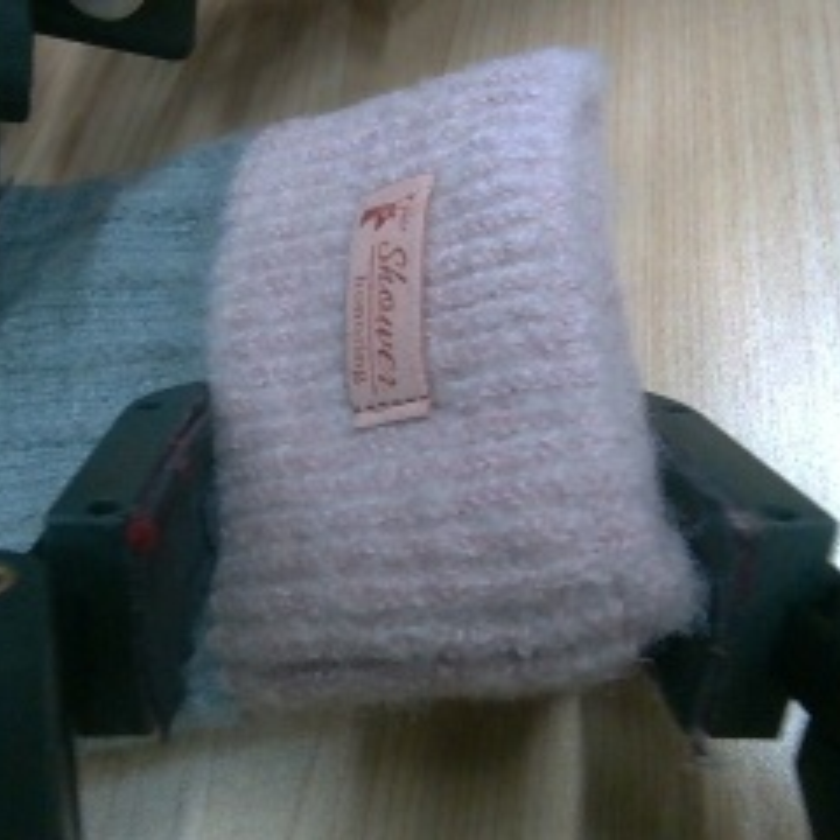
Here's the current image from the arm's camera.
(1) How wide is the fuzzy pale pink knit glove at x=453, y=565 from the gripper's point of view? Tell me briefly.
Solution: Best guess: 48mm.
(2) How far off is the fuzzy pale pink knit glove at x=453, y=565 from whoever took this picture? Tell me briefly.
Solution: It's about 75mm away.
